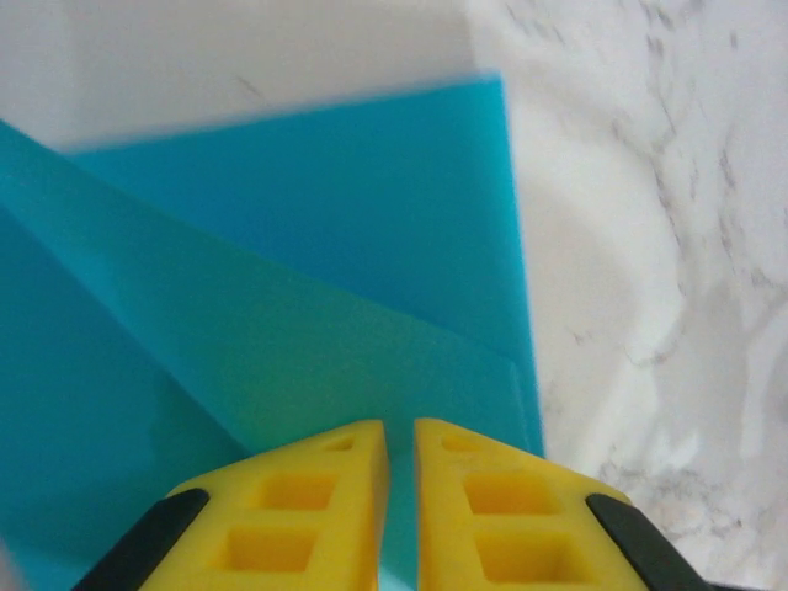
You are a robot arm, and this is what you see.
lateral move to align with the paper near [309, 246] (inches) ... left: 0.6
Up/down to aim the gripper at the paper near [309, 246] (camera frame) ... up
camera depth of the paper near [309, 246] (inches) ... 3.1
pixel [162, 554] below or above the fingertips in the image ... below
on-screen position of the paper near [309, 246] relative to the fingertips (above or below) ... above
